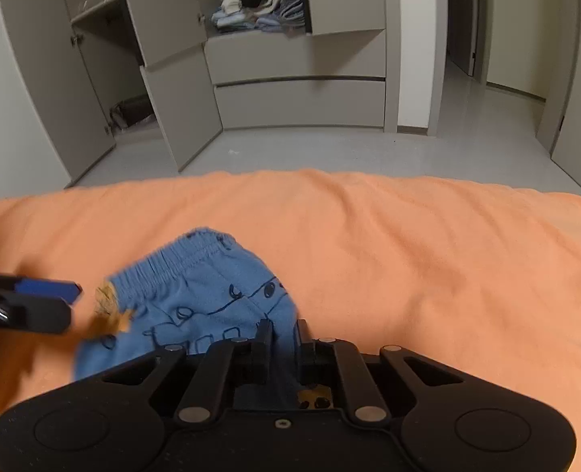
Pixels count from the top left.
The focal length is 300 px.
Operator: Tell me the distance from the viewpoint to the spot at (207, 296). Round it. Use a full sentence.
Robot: Seen from the camera, the spot at (207, 296) lies at a depth of 17 cm.
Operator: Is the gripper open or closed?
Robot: Closed or nearly closed
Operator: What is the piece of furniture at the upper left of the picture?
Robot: It is a wardrobe with its doors open.
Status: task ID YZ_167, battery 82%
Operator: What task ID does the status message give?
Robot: The task ID is YZ_167.
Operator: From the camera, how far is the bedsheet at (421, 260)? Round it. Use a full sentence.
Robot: The depth of the bedsheet at (421, 260) is 20 cm.
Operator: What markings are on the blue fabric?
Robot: It has a printed pattern with dark outlines and some yellowish patches.
